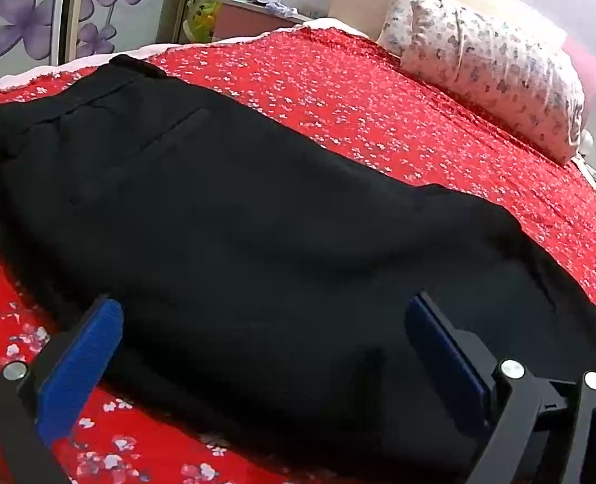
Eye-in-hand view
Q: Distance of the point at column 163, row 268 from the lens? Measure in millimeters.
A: 129 mm
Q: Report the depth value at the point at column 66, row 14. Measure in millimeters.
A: 929 mm
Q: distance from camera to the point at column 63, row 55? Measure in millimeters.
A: 1062 mm
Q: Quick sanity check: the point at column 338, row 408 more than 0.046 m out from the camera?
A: Yes
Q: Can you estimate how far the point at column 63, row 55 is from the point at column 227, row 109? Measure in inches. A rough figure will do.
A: 57 in
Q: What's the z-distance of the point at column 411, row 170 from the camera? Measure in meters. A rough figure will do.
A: 0.38 m
